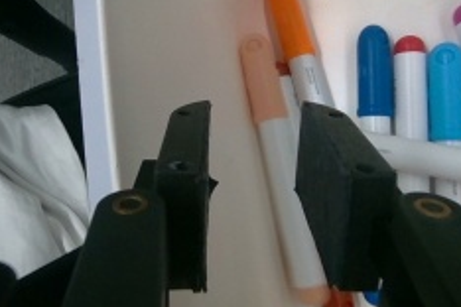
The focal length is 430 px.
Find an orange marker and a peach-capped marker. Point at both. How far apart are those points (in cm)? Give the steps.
Orange marker: at (292, 24), depth: about 22.6 cm
Peach-capped marker: at (267, 99), depth: about 21.9 cm
Gap across the image: about 4.2 cm
Depth gap = 22.6 - 21.9 = 0.7 cm
Straight-line distance = sqrt(gap across the image^2 + depth gap^2) = sqrt(4.2^2 + 0.7^2) = 4.3 cm
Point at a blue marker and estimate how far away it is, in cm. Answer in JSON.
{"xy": [373, 70], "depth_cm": 20.9}
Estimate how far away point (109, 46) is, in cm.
11.5
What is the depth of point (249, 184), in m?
0.199
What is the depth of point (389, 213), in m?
0.073
